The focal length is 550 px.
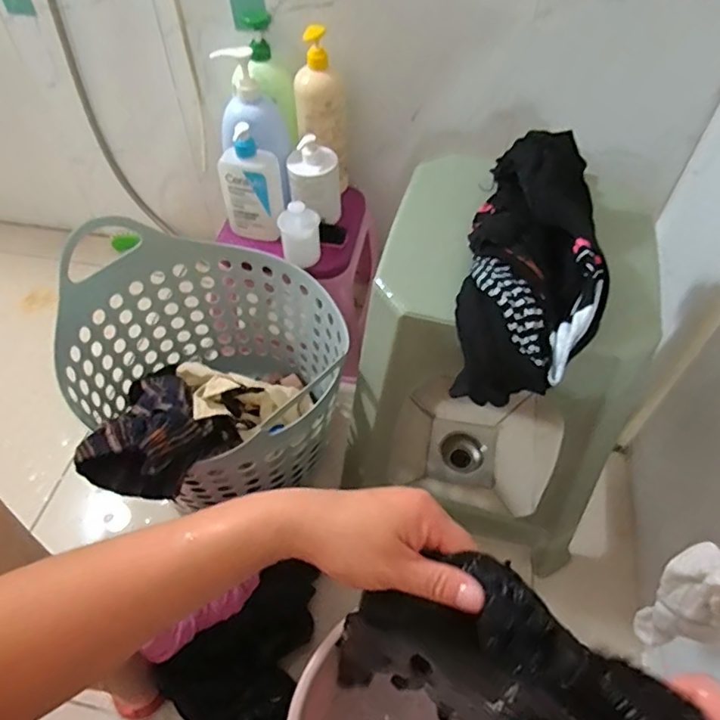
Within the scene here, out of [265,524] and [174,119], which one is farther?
[174,119]

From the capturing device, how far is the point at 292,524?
32.6 centimetres

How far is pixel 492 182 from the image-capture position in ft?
2.23

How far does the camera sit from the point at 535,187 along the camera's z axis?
0.57 m

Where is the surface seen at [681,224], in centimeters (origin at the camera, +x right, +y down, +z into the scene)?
(54.8, -23.1, 94.3)

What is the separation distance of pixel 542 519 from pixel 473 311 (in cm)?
40.3

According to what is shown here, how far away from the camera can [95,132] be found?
1.20m

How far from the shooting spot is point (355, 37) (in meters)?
0.89

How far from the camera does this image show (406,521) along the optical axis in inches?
13.06

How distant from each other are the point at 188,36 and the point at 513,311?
81.8 centimetres

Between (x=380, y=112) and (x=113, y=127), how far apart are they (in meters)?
0.58

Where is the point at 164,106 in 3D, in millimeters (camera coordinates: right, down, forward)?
(-378, -491, 1072)

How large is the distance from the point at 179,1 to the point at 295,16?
205mm

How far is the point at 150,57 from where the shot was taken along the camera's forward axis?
100.8 centimetres

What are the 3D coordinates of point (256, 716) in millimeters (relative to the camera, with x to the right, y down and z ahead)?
(-136, 470, 730)

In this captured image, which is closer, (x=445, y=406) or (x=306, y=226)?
(x=306, y=226)

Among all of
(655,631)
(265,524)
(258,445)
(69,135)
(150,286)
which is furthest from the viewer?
(69,135)

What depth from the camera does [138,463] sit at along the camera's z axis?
2.046 feet

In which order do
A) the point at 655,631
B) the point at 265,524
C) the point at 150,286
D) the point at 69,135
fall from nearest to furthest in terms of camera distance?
the point at 265,524 → the point at 655,631 → the point at 150,286 → the point at 69,135

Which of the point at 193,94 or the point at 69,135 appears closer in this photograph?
the point at 193,94

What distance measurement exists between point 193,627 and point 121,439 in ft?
0.90

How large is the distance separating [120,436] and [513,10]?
80.7cm

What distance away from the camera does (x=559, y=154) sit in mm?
574
